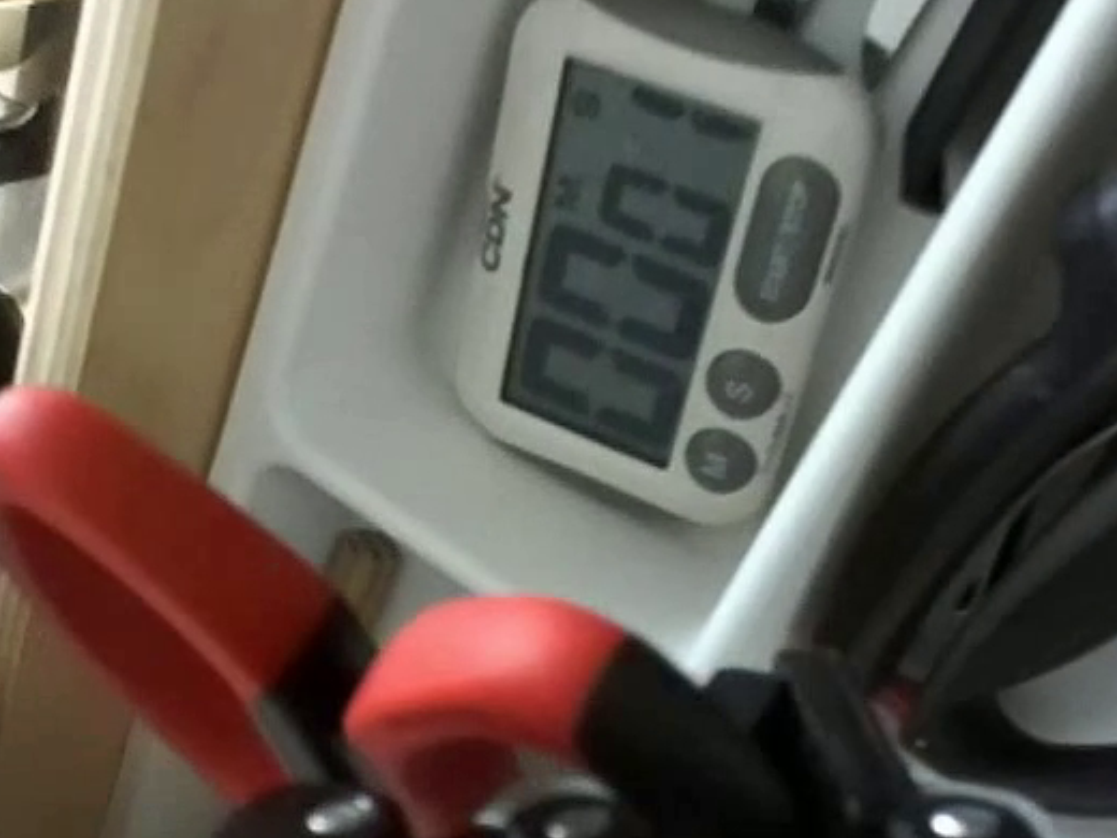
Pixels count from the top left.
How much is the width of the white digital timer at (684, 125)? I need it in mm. Something like 62 mm.
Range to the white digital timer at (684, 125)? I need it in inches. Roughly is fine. It's roughly 10 in from the lens.
